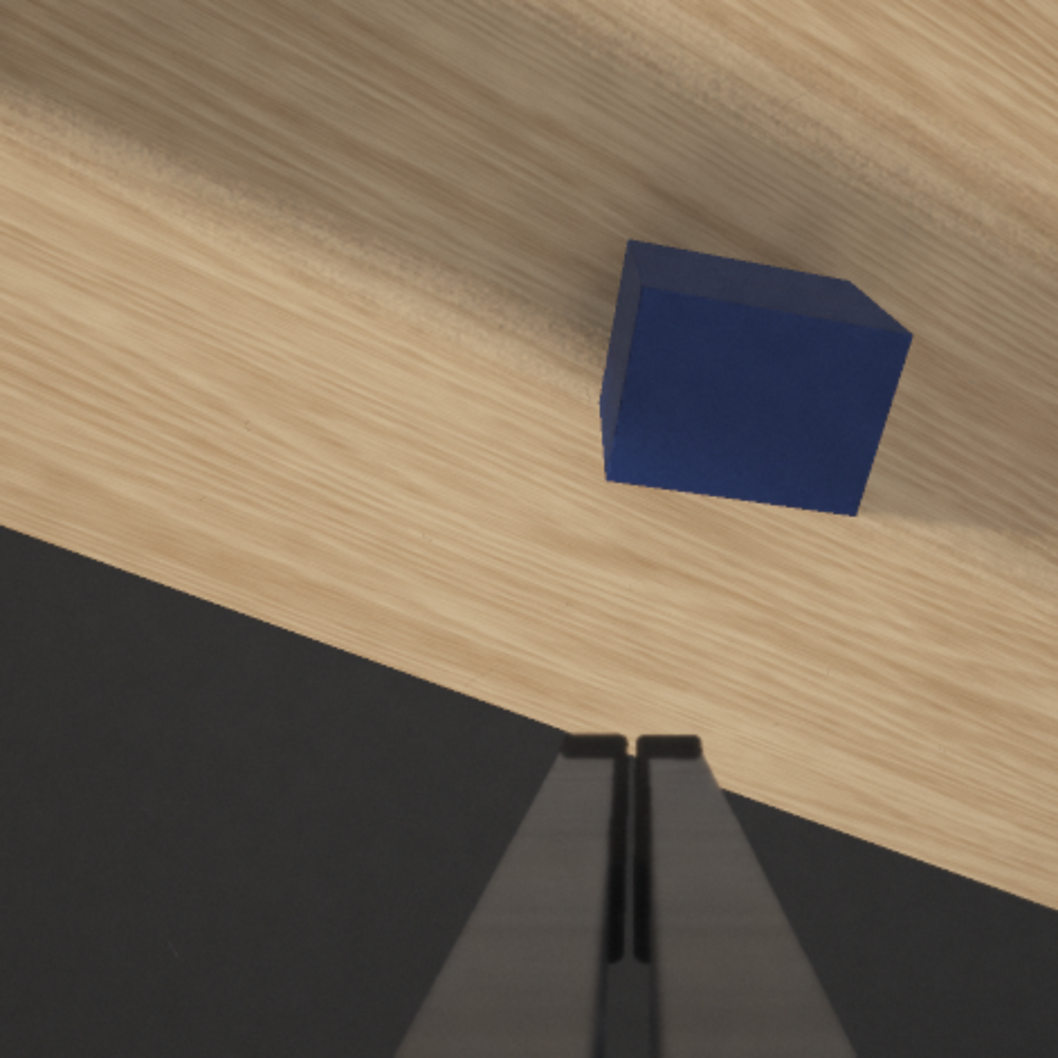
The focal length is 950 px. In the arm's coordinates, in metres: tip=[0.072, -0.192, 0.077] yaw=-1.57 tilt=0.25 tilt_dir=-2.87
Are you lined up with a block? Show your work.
Block: at (746, 380)
Where the gripper would land: (595, 351)
Error right in the image ≈ 0.032 m
Error up in the image ≈ 0.010 m, ignoring height (the point only appears below the landing spot because of the viewpoint)
Image right, in the arm's axes = (cos(yaw), sin(yaw)) = (cos(-1.57), sin(-1.57)) = (0.001, -1.000)
Image up, in the arm's axes = (-sin(yaw), cos(yaw)) = (1.000, 0.001)
Move = error right · image right + error up · image up = 0.032 · (0.001, -1.000) + 0.010 · (1.000, 0.001) = (0.010, -0.032) m
Goal = tip + move = (0.072, -0.192) + (0.010, -0.032) = (0.082, -0.224) m
Distance to move = √(0.010² + (-0.032)²) = 0.034 m
Lined up (within 0.02 m)? 0.034 ≥ 0.02, so no
